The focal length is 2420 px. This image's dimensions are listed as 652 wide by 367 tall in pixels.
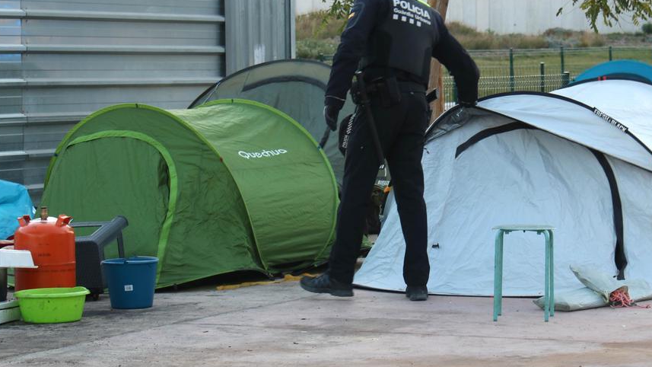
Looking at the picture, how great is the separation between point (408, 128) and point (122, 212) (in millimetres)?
2546

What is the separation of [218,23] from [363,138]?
1073 cm

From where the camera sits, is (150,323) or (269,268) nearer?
(150,323)

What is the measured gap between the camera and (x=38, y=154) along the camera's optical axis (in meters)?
22.5

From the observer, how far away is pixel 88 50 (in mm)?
23371

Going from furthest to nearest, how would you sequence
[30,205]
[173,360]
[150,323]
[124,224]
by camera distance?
[30,205] > [124,224] > [150,323] > [173,360]

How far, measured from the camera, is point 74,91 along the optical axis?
23.2 meters

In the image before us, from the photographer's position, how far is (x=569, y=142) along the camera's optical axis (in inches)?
643

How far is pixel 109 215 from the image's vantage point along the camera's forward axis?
16979 mm

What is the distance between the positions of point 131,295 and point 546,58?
1692 inches

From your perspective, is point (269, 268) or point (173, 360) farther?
point (269, 268)

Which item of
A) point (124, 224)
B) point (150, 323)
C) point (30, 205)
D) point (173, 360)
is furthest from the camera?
point (30, 205)

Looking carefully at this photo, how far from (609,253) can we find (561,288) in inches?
28.7

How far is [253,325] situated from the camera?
534 inches

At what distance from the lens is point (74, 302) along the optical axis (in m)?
13.8

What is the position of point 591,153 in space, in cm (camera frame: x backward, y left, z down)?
(-1613, -177, -20)

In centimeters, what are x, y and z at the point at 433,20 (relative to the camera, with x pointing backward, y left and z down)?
(-1553, -69, -104)

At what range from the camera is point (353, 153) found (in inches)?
603

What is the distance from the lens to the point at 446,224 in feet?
54.0

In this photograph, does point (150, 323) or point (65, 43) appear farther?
point (65, 43)

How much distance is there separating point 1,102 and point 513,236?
7423 millimetres

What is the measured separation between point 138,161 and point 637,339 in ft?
18.0

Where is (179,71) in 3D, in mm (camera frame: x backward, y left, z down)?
(-25135, 1526, -1158)
